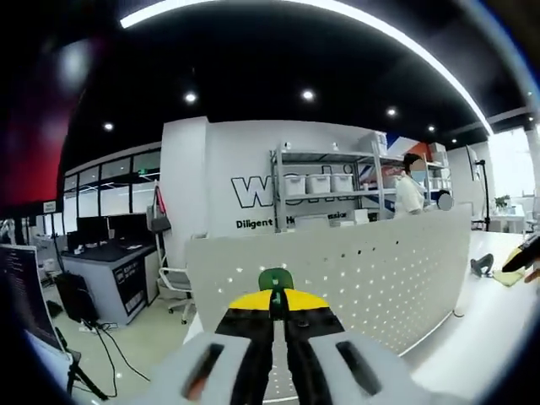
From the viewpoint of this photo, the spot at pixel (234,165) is 259.5 cm away.
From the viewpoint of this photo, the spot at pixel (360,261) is 21.4 cm away.
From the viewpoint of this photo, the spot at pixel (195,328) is 46.7 cm away.
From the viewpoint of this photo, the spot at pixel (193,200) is 223.2 cm away.
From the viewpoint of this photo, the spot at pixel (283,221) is 215.3 cm away.
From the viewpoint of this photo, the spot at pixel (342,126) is 290.2 cm away.
